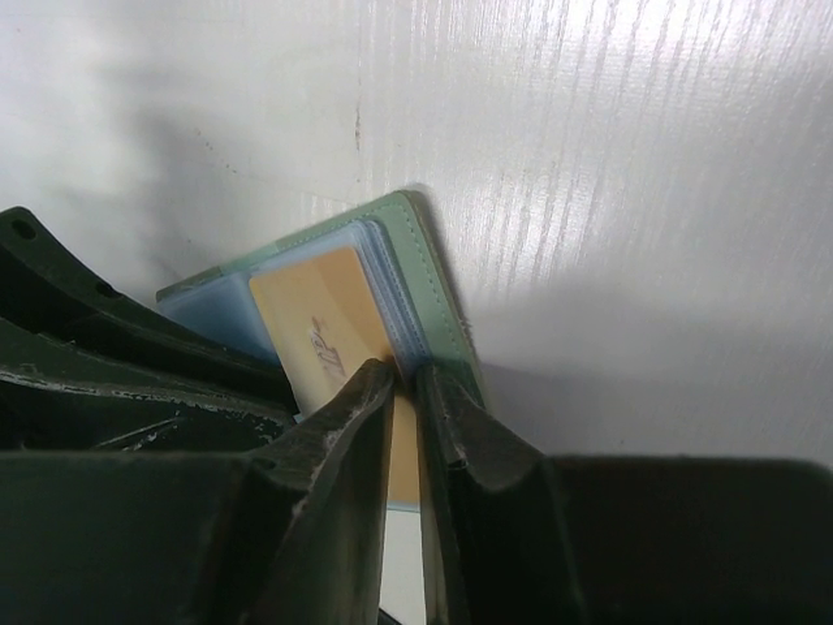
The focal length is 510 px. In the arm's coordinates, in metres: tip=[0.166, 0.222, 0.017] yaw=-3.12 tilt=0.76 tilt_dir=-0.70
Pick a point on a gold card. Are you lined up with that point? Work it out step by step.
Gold card: pixel (316, 306)
Going straight down, the gripper lands at: (424, 358)
Offset right in the picture ≈ -0.045 m
Offset up in the picture ≈ 0.007 m
Picture right, in the arm's axes = (cos(yaw), sin(yaw)) = (cos(-3.12), sin(-3.12)) = (-1.000, -0.022)
Picture up, in the arm's axes = (-sin(yaw), cos(yaw)) = (0.022, -1.000)
Move = offset right × picture right + offset up × picture up = -0.045 × (-1.000, -0.022) + 0.007 × (0.022, -1.000) = (0.045, -0.006) m
New position = tip + move = (0.166, 0.222) + (0.045, -0.006) = (0.211, 0.216) m
Length of the move = √(0.045² + (-0.006)²) = 0.045 m
Lined up (within 0.02 m)? 0.045 ≥ 0.02, so no
